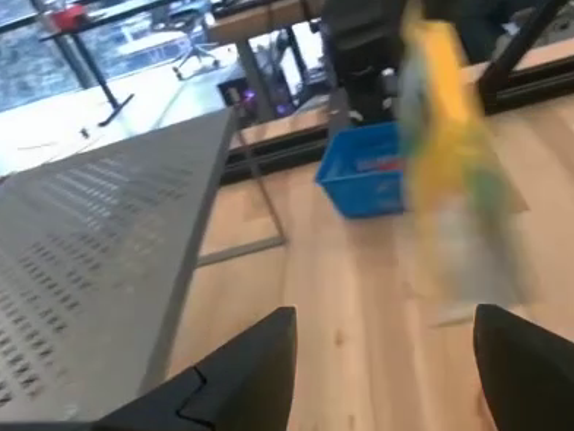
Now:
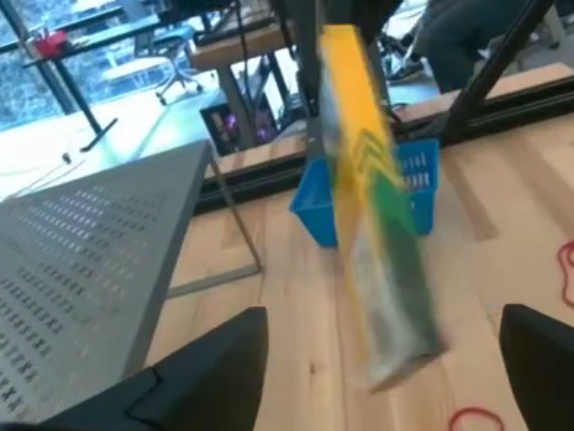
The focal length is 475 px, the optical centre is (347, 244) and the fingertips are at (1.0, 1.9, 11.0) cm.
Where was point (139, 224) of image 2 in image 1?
[166, 191]
